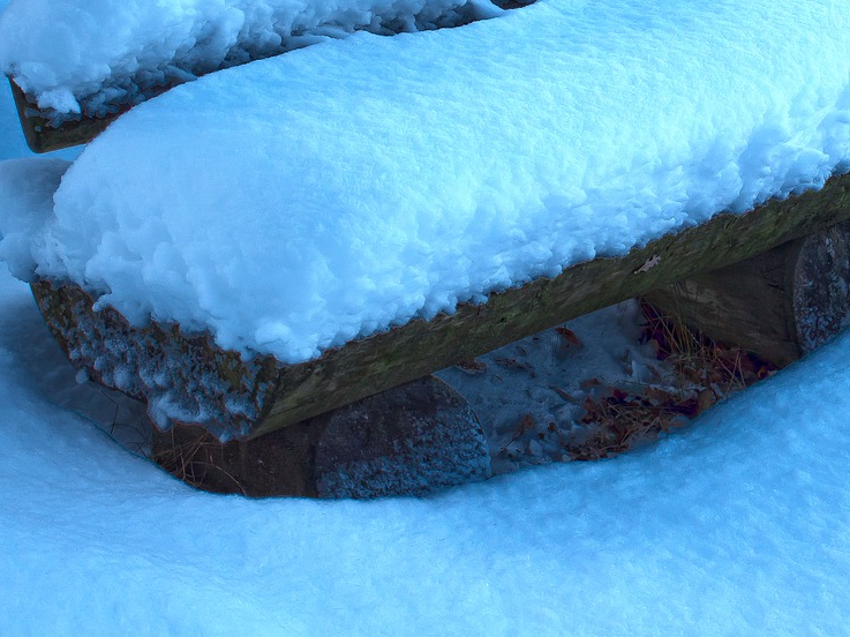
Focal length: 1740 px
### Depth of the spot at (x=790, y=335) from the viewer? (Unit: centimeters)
306.7

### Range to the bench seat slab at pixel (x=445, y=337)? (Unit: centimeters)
242.2

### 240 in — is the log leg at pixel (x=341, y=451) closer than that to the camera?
Yep

